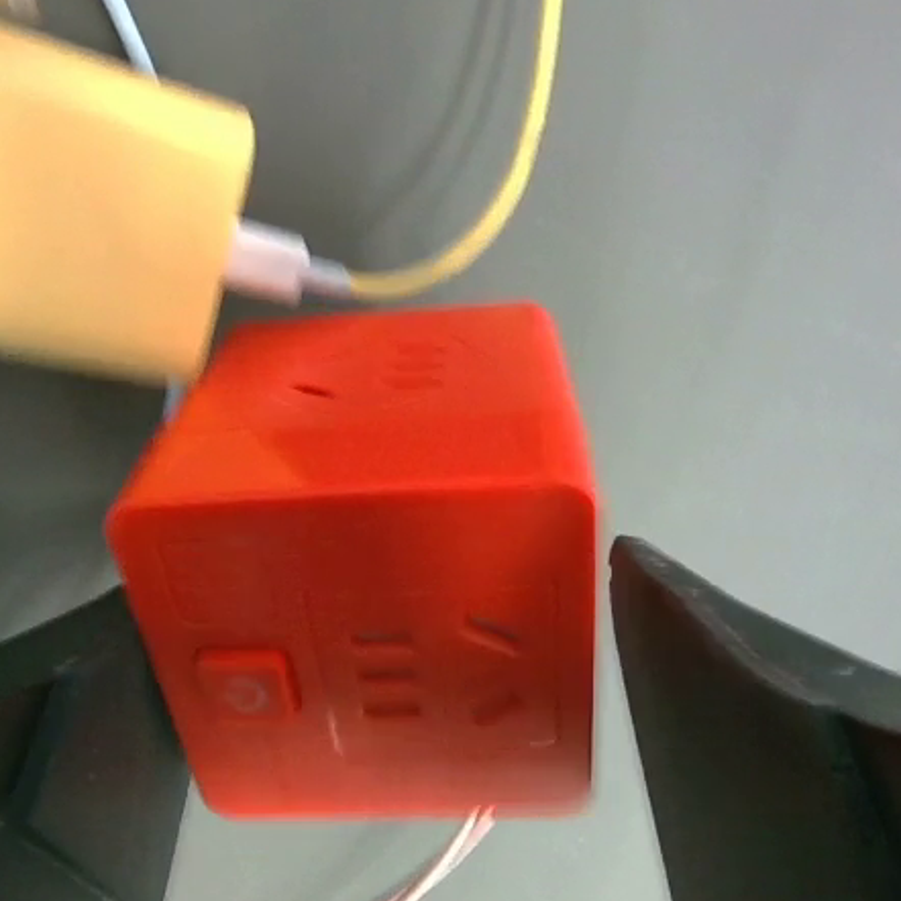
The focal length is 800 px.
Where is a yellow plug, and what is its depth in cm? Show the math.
Location: (70, 188)
Edges: (39, 362), (91, 53)
Size in the image = √((91 - 39)² + (362 - 53)²) = 313 px
True size ≈ 4.2 cm
Distance from the camera = focal length × true size / size in the image = 800 × 4.2 / 313 = 10.7 cm
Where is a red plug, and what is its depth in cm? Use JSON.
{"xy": [351, 535], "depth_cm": 9.4}
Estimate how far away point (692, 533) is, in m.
0.260
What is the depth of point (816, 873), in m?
0.071
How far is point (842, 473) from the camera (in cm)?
30.1
